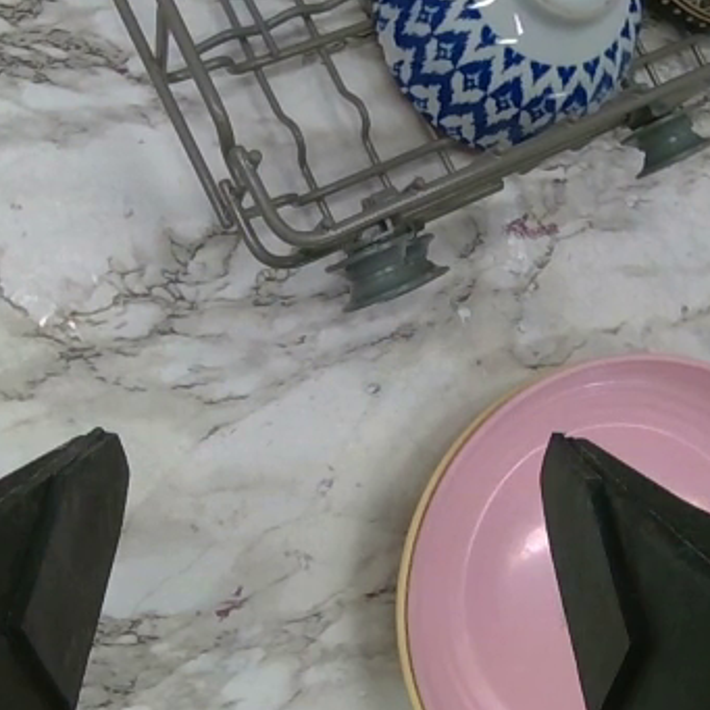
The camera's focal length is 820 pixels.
> If only the left half of the picture were kept, would the part of the plain round pink plate near 484,644 be cropped out?
Yes.
> Where should a robot be, right or left of the plain round pink plate near 484,644, to pull it away from the side edge of the picture it's nearest?
Left.
